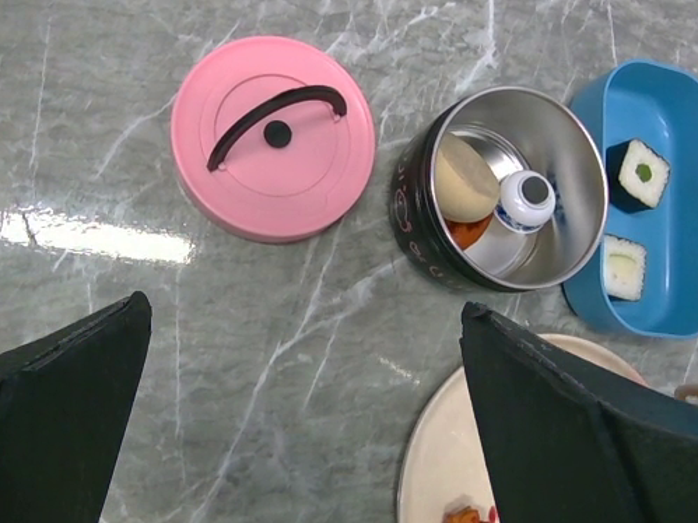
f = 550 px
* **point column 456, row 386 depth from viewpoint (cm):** 34.7
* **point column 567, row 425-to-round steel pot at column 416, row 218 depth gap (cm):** 22.8
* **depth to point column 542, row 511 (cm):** 9.6
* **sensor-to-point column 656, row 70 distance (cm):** 38.9
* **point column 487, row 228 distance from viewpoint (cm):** 36.4
